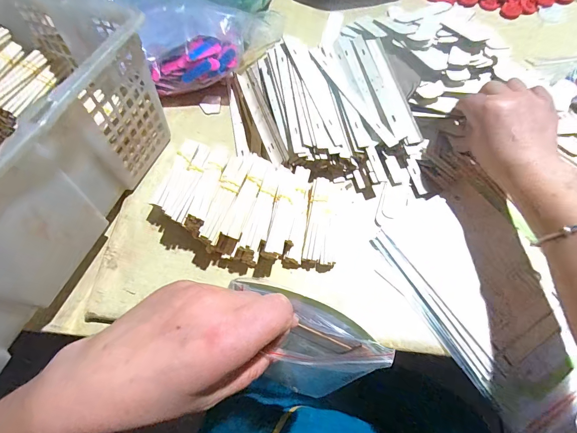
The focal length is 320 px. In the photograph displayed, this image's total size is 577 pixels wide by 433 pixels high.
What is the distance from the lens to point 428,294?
1.187 ft

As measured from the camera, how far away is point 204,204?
1.207 feet

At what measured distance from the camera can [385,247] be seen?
1.265 feet

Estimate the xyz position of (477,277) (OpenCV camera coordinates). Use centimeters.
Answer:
(21.0, 6.8, 35.7)

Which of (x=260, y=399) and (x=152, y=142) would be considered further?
(x=260, y=399)

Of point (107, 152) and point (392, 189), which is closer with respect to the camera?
point (107, 152)

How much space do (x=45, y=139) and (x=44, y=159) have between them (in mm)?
19

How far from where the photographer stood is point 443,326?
0.349 meters

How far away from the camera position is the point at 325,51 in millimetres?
483

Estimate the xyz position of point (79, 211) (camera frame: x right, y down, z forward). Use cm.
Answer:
(-23.1, -0.5, 35.5)

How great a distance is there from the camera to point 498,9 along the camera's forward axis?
57.4cm

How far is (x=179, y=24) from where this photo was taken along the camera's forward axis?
1.469 ft

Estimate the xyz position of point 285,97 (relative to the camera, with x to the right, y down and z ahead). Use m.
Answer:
(-0.004, -0.164, 0.443)

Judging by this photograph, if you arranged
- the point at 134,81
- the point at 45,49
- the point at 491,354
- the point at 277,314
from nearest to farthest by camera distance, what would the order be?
the point at 277,314, the point at 491,354, the point at 134,81, the point at 45,49

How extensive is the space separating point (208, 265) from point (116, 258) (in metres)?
0.114

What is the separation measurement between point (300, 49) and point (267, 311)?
0.412m

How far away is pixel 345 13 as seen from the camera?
1.922 ft

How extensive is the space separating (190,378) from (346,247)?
251mm

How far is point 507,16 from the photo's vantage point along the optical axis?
57.0cm

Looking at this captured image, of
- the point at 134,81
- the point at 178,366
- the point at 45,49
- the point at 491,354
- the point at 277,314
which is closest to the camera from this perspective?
the point at 178,366

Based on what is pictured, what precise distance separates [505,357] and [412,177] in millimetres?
226

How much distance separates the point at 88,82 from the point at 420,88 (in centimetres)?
40.3

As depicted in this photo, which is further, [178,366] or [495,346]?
[495,346]
